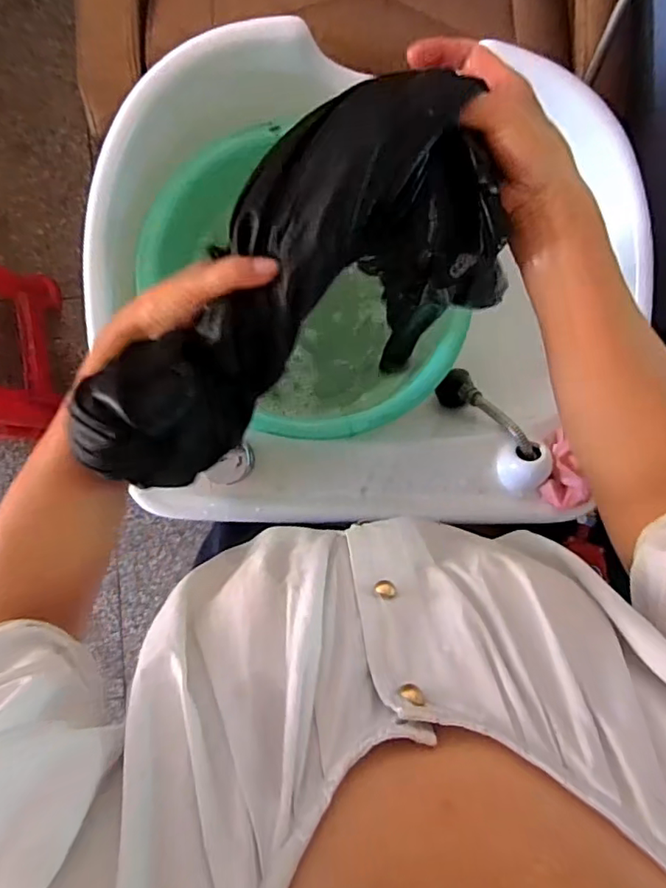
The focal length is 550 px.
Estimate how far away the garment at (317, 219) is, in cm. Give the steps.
Edge pixels: (70, 441), (490, 152)
True span ≈ 32.3 cm
Span in the image = √((490 - 70)² + (441 - 152)²) = 510 px
Depth = focal length · true span / span in the image = 550 · 32.3 / 510 = 34.8 cm
